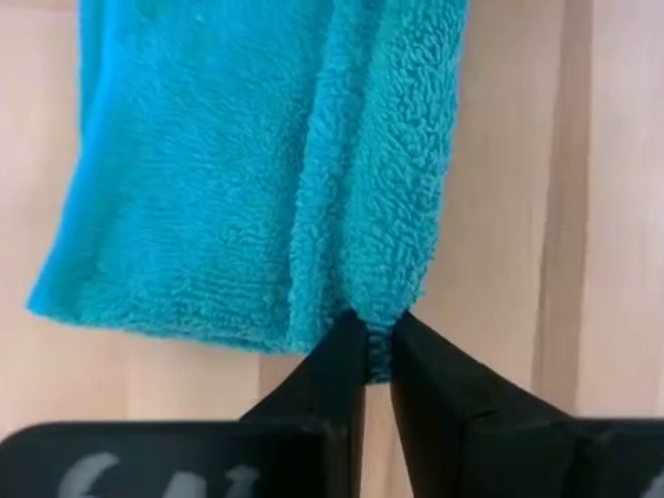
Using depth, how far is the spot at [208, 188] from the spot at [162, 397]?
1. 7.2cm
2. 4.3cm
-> 1
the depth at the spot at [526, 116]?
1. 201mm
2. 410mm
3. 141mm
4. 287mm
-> 3
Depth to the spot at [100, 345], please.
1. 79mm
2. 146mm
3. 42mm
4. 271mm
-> 2
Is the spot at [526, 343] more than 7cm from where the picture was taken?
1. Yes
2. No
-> 1
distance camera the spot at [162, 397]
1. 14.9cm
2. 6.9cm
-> 1
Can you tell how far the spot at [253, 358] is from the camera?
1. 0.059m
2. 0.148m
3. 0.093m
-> 2
